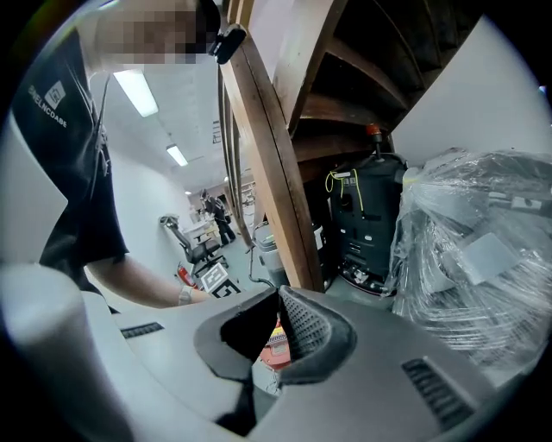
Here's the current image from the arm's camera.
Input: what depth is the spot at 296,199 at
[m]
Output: 0.536 m from the camera.
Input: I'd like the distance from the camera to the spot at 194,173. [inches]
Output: Approximately 124.4 in.
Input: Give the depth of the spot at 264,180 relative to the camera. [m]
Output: About 0.493 m from the camera.
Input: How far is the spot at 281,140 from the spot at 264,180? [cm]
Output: Just about 17.7 cm.
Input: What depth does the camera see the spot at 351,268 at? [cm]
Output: That's 109.5 cm.
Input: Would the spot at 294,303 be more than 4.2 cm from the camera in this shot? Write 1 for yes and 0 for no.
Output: 1
